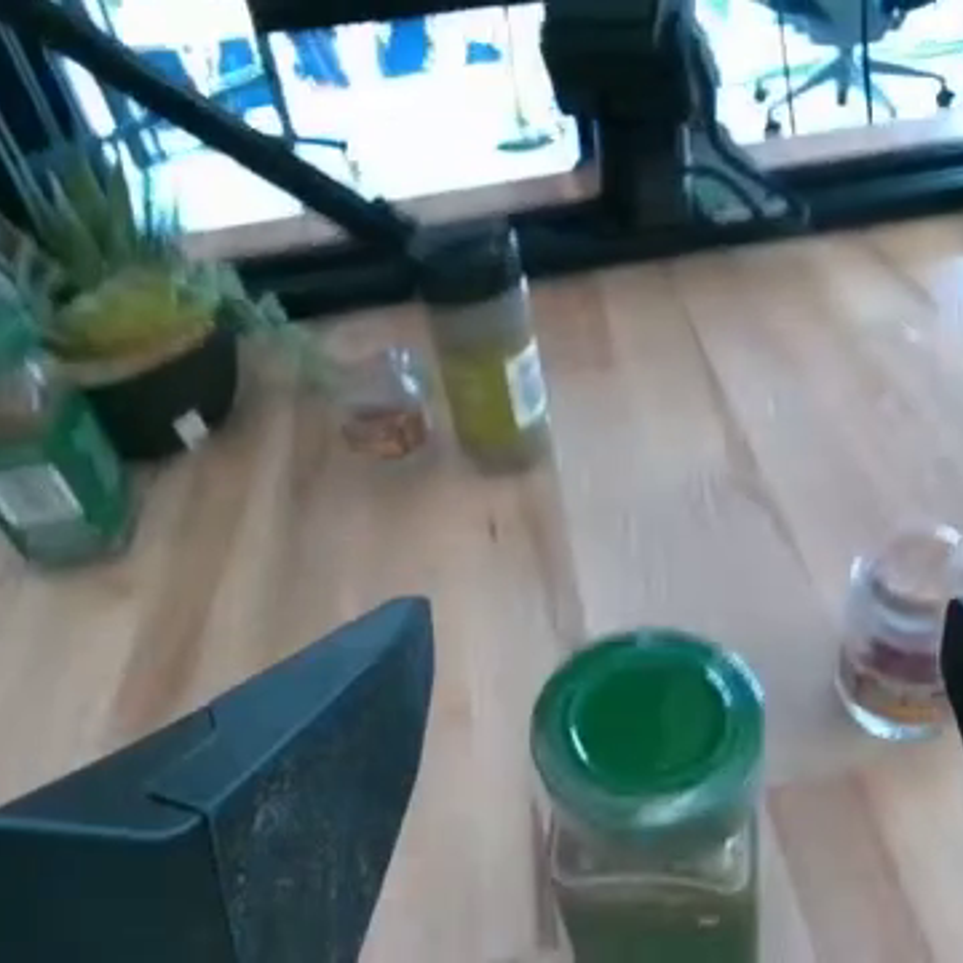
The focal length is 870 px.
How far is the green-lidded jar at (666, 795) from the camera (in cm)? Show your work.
Physical size ~ 3.7 cm
Opposite edges: (549, 795), (755, 795)
Size in the image = 755 - 549 = 206 px
Depth = focal length * physical size / size in the image = 870 * 3.7 / 206 = 15.6 cm
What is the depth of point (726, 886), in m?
0.17
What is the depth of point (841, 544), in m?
0.34
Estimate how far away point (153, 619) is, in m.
0.35
